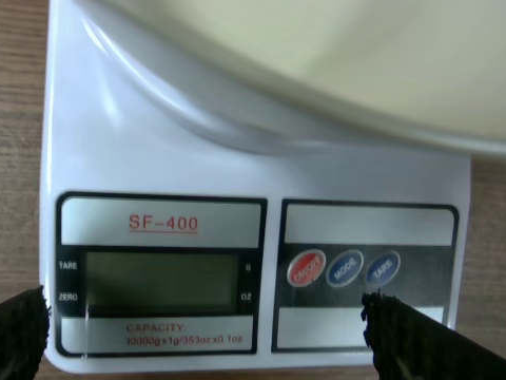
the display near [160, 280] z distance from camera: 11 cm.
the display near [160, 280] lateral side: Left.
